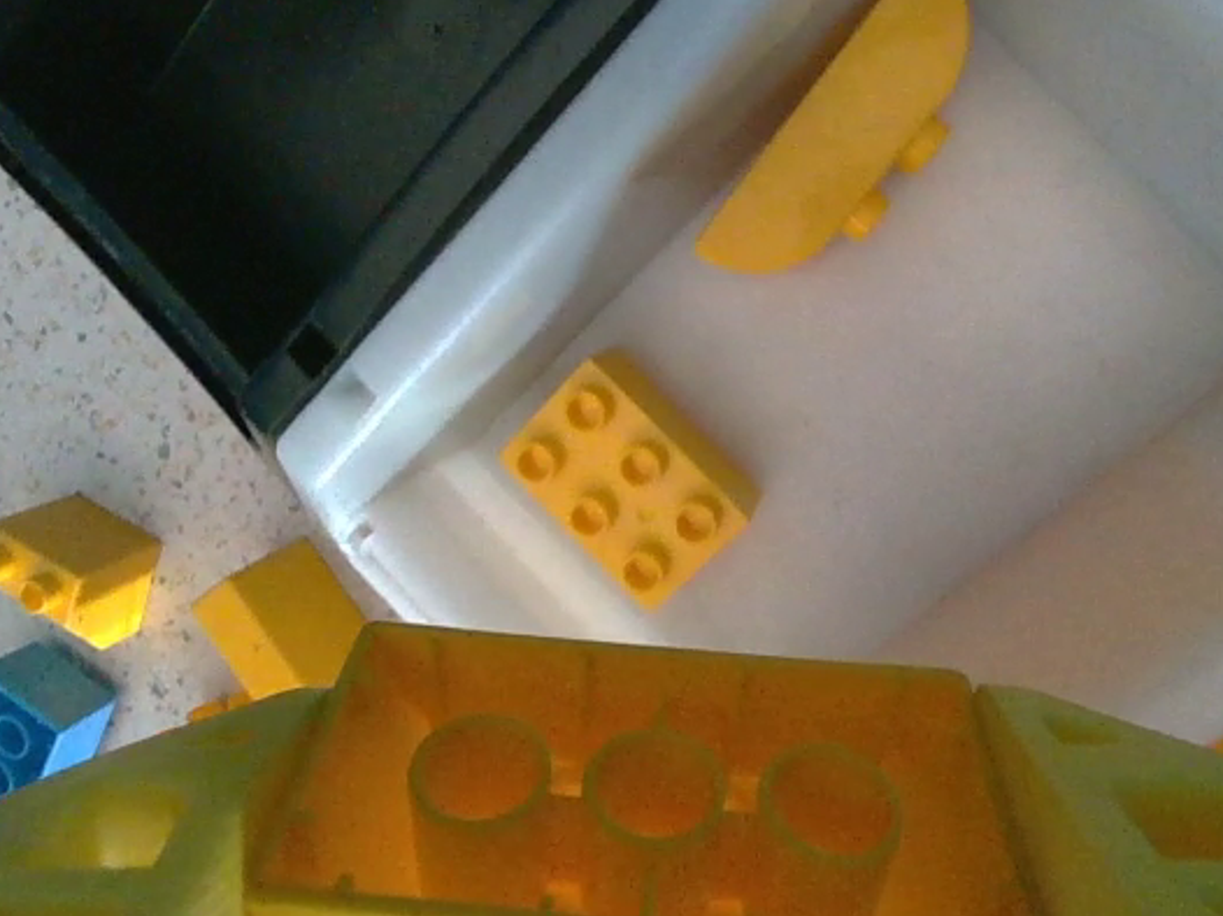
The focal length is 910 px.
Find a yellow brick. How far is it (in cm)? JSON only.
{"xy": [610, 459], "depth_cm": 19.2}
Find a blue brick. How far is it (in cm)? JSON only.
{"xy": [38, 710], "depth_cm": 24.8}
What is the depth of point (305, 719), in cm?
8.3
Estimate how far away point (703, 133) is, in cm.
14.3
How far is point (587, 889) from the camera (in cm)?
7.5
